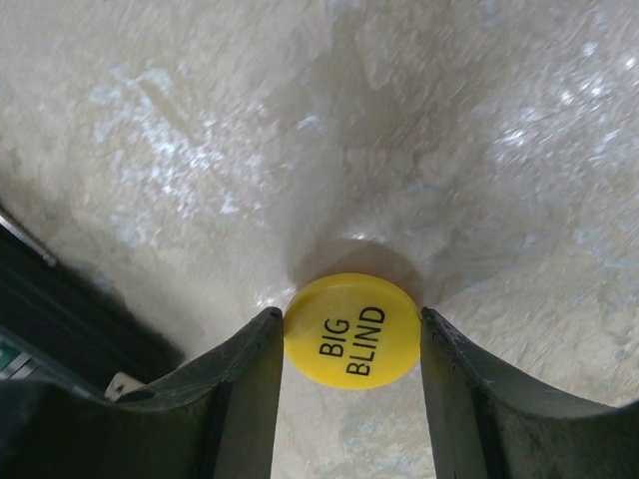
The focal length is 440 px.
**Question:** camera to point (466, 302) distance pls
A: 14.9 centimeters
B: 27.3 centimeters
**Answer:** A

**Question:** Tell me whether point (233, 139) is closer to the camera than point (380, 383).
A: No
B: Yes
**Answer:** B

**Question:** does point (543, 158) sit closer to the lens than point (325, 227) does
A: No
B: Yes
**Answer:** B

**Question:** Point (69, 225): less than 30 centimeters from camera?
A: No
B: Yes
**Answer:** B

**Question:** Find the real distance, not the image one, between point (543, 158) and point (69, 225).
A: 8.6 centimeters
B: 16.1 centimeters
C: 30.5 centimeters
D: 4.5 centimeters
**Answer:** B

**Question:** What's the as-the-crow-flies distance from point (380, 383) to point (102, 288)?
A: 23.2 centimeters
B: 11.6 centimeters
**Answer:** B

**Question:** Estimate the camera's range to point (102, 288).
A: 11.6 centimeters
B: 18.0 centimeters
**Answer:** B

